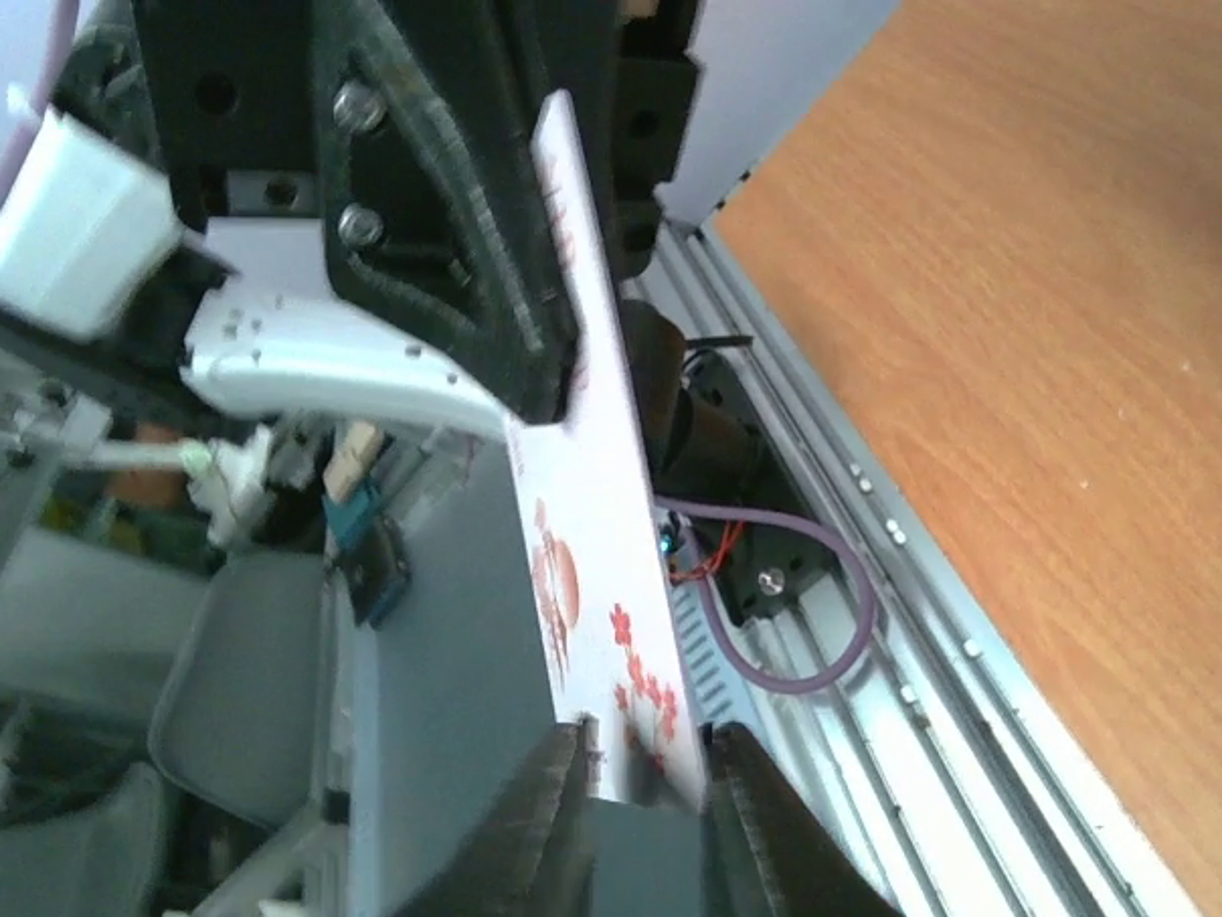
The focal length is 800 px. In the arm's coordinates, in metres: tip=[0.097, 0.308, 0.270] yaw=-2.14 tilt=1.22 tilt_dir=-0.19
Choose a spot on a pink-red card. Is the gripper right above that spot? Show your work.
Pink-red card: pixel (614, 658)
Where the gripper would land: (646, 762)
Gap right in the picture ≈ 0.000 m
Gap up in the picture ≈ 0.012 m
Picture right, in the arm's axes = (cos(yaw), sin(yaw)) = (cos(-2.14), sin(-2.14)) = (-0.539, -0.842)
Picture up, in the arm's axes = (-sin(yaw), cos(yaw)) = (0.842, -0.539)
Move = gap right × picture right + gap up × picture up = 0.000 × (-0.539, -0.842) + 0.012 × (0.842, -0.539) = (0.010, -0.006) m
Goal = tip + move = (0.097, 0.308) + (0.010, -0.006) = (0.107, 0.302) m
Length of the move = √(0.010² + (-0.006)²) = 0.012 m
Lined up (within 0.02 m)? 0.012 < 0.02, so yes
